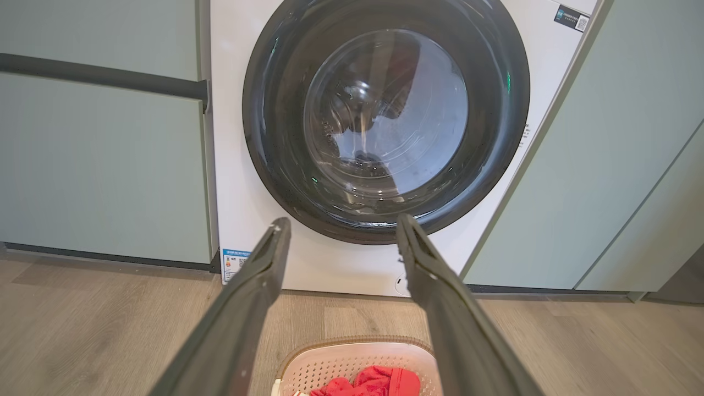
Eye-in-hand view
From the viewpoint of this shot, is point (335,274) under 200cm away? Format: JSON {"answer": true}
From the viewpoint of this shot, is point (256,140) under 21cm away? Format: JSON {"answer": false}
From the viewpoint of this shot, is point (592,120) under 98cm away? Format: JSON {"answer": true}
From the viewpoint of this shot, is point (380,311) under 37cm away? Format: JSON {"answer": false}
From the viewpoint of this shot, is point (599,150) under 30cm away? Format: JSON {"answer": false}
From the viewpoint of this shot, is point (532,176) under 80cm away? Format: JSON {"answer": true}
